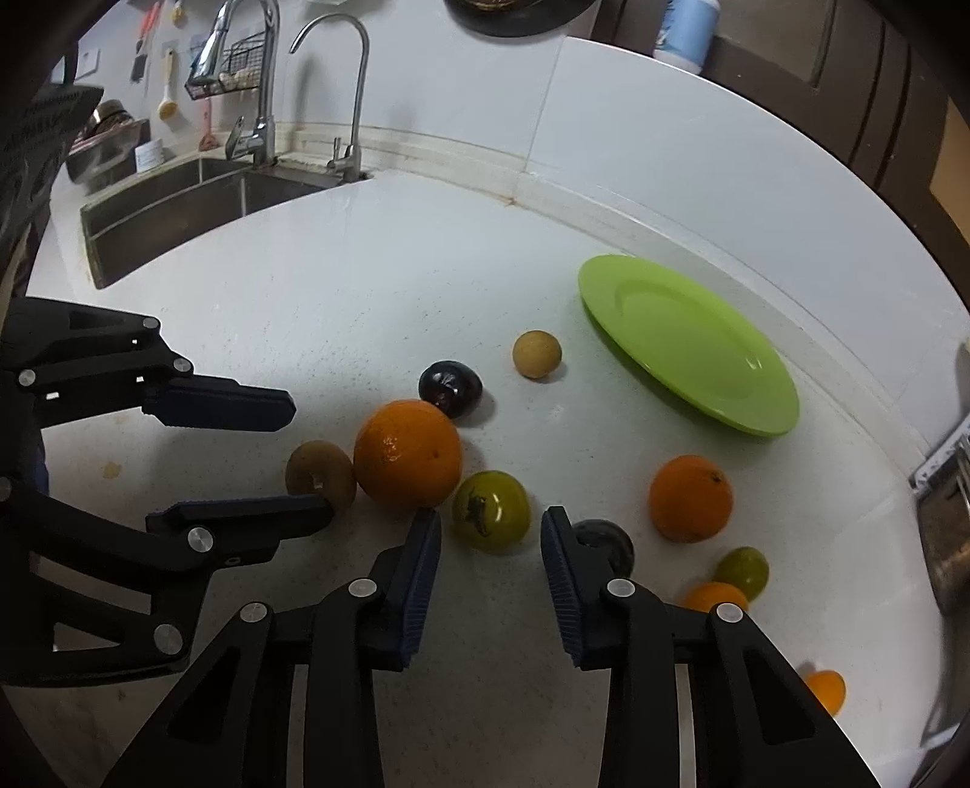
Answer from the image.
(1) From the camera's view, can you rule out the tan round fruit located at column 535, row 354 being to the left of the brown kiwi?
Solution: yes
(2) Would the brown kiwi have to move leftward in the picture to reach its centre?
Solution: no
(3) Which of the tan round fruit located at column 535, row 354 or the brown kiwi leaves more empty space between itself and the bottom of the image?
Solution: the tan round fruit
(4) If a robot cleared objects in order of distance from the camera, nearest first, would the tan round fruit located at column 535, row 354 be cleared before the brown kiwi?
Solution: no
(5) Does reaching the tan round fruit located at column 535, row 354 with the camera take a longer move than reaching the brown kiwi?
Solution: yes
